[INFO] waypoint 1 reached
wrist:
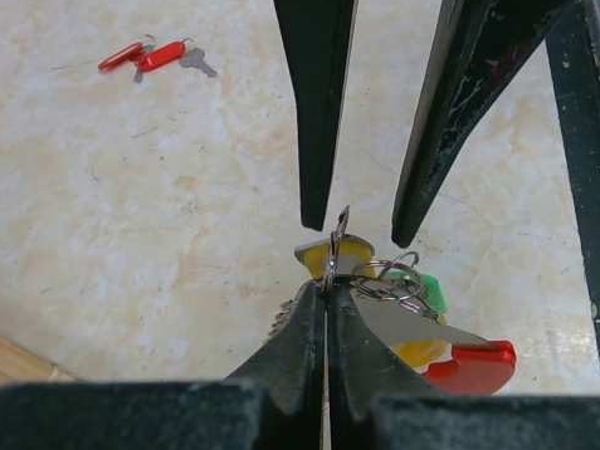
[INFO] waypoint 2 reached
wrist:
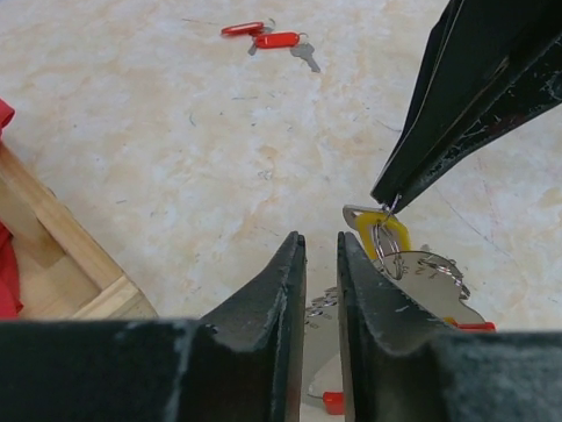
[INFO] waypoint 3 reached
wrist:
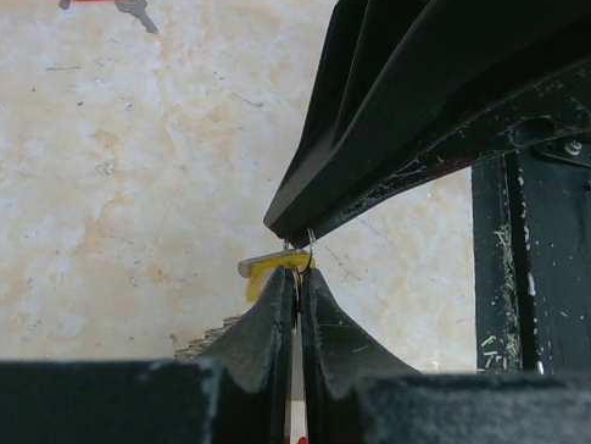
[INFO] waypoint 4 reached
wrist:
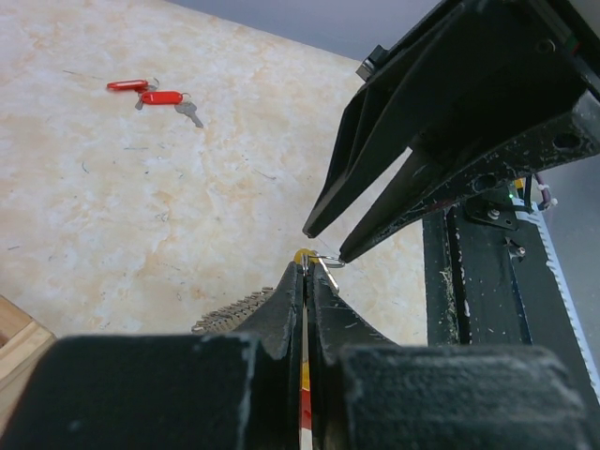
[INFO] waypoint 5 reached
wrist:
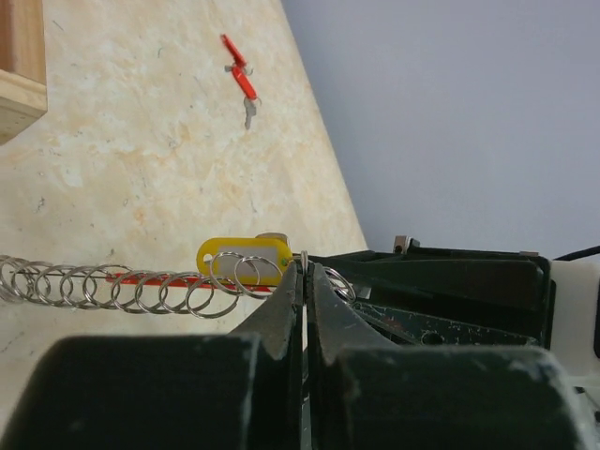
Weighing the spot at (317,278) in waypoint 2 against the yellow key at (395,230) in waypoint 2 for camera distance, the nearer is the yellow key at (395,230) in waypoint 2.
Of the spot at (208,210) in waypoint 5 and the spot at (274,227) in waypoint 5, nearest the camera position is the spot at (208,210) in waypoint 5.
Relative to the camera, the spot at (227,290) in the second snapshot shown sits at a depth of 13 in.
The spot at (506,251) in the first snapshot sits 12 in from the camera.
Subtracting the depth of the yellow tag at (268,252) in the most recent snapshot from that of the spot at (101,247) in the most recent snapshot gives 4 in.
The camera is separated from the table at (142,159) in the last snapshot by 12 in.
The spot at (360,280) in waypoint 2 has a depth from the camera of 4 in.
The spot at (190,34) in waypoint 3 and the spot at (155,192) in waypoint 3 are 6 in apart.
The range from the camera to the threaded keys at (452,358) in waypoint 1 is 7 in.
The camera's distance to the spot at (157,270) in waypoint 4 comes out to 12 in.
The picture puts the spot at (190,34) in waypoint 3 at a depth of 16 in.
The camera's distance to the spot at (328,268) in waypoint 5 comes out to 7 in.
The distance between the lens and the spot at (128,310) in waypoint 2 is 11 in.
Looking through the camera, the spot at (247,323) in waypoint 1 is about 12 in away.
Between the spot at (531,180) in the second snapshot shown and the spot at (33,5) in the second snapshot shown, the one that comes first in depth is the spot at (531,180) in the second snapshot shown.
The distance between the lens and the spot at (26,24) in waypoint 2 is 21 in.
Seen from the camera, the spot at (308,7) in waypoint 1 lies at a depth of 4 in.
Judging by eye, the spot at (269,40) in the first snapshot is 18 in from the camera.
